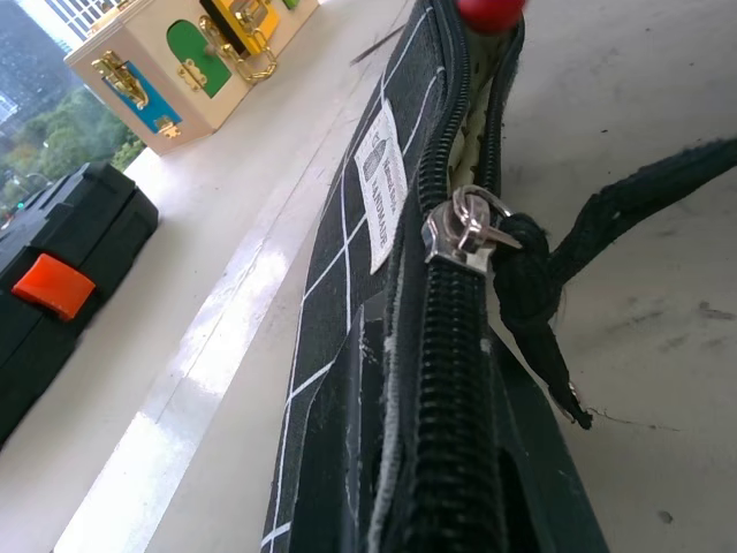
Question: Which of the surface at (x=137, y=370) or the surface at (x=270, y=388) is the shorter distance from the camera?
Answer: the surface at (x=270, y=388)

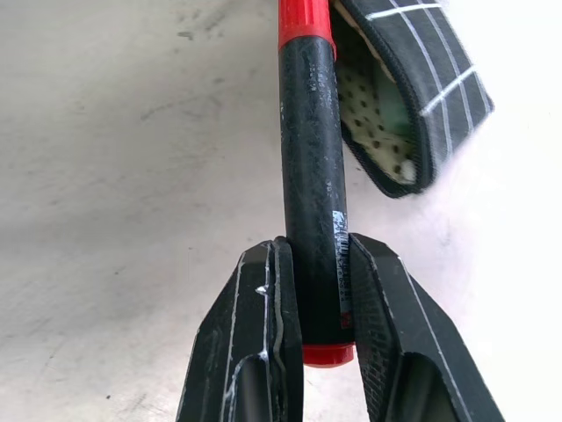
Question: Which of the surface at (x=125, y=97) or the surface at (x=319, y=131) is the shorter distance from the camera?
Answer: the surface at (x=319, y=131)

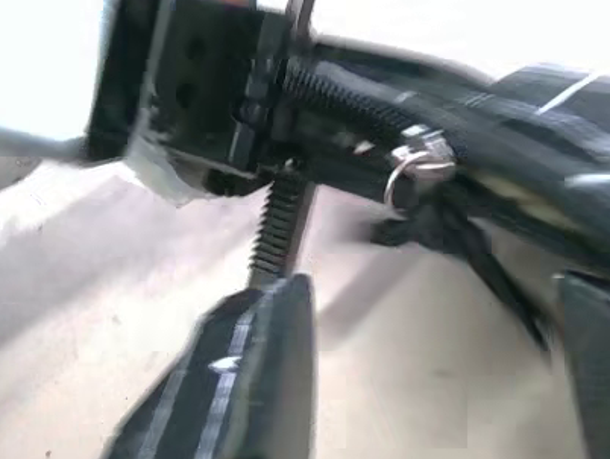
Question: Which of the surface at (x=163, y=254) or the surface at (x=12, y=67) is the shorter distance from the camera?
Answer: the surface at (x=12, y=67)

